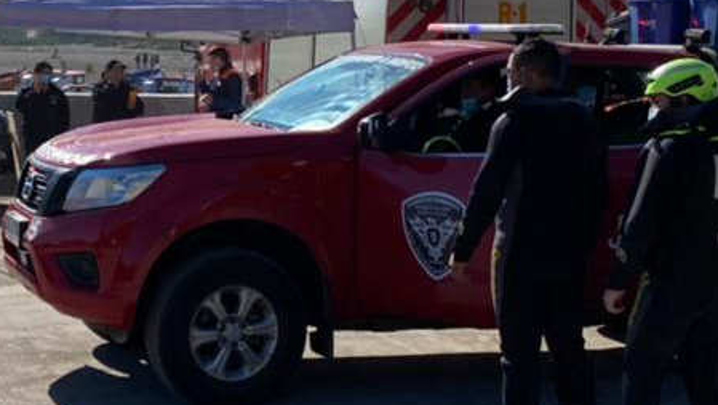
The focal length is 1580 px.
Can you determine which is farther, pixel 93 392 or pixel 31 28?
pixel 31 28

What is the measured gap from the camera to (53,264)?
730 centimetres

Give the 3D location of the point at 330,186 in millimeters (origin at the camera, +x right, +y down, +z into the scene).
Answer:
(-134, -76, 7411)

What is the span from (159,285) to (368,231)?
100cm

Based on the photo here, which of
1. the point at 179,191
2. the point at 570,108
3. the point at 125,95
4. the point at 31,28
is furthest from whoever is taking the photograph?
the point at 125,95

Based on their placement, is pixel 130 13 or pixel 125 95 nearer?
pixel 130 13

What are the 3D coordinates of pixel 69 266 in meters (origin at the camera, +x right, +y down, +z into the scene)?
(-1.31, 0.29, 7.28)

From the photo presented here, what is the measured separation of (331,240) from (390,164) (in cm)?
46

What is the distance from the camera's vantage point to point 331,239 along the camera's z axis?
7411 mm

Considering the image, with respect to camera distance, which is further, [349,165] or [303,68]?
[303,68]

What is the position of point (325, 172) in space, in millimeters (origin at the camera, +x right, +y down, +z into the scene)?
(-156, -143, 7410)

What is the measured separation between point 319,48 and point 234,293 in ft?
26.3

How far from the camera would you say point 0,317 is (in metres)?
9.60

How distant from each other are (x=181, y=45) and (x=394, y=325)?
1153 cm

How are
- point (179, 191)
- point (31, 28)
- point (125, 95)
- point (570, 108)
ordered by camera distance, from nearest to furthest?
point (570, 108) → point (179, 191) → point (31, 28) → point (125, 95)

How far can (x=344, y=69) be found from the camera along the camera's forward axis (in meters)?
8.42

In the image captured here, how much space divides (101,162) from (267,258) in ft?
2.88

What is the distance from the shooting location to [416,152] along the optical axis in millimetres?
7533

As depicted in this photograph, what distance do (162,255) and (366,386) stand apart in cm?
140

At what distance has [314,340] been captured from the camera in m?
7.50

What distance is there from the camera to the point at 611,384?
8298 millimetres

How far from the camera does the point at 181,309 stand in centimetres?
713

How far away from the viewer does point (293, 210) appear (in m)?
7.34
